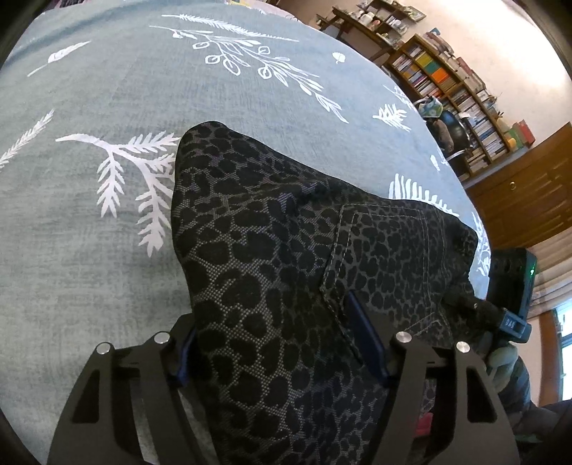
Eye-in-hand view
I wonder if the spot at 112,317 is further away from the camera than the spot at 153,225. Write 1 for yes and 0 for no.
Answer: 0
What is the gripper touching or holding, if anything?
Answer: The dark spotted garment, it appears
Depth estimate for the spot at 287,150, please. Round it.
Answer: Approximately 0.20m
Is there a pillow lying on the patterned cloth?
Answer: No, there is no pillow on the cloth.
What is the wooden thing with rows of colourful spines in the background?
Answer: It is a bookshelf filled with books.
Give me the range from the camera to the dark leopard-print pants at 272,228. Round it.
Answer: Approximately 0.09m
